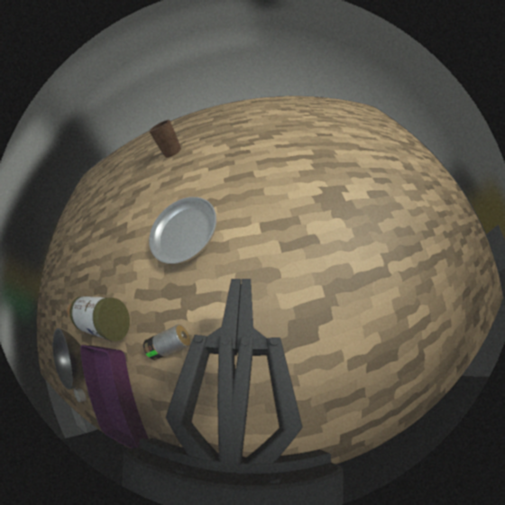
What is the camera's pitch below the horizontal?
65 degrees

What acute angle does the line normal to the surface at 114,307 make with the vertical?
90 degrees

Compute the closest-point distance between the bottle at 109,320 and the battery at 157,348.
4.5 centimetres

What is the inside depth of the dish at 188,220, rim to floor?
1.3 centimetres

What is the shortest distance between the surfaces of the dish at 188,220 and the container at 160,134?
18.7 centimetres

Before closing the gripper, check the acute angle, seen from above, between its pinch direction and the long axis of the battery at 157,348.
29 degrees

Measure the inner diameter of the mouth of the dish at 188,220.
9.7 centimetres

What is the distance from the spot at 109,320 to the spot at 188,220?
17.0 centimetres

